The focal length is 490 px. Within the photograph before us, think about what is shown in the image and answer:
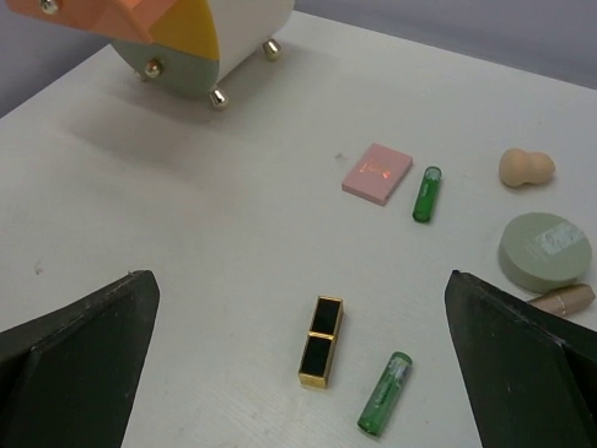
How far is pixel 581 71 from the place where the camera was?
0.623 m

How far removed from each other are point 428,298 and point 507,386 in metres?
0.350

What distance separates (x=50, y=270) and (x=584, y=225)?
0.549 m

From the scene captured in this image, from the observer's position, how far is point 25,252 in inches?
20.96

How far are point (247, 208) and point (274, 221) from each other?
1.50 inches

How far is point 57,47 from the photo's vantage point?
75.4cm

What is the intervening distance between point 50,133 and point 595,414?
718 millimetres

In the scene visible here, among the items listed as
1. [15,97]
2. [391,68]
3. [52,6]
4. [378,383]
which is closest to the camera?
[378,383]

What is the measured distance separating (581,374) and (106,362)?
0.097 m

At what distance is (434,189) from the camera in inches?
19.88

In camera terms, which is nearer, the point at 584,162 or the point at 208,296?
the point at 208,296

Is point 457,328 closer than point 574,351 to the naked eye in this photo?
No

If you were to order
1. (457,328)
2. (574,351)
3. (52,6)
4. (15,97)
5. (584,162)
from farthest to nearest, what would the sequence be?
(15,97), (584,162), (52,6), (457,328), (574,351)

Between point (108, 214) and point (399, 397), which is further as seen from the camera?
point (108, 214)

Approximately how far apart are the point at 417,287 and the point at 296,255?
0.399ft

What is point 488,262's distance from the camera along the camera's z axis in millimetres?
461

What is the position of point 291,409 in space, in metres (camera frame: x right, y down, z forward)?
(-0.005, 0.151, 0.397)

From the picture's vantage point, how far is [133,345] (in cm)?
13.0

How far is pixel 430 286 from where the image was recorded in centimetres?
45.2

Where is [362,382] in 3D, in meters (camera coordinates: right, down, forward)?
(0.054, 0.132, 0.404)

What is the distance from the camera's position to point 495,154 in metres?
0.545

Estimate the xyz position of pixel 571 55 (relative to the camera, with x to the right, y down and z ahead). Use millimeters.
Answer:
(354, -218, 617)

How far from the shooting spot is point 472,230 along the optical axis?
19.09 inches
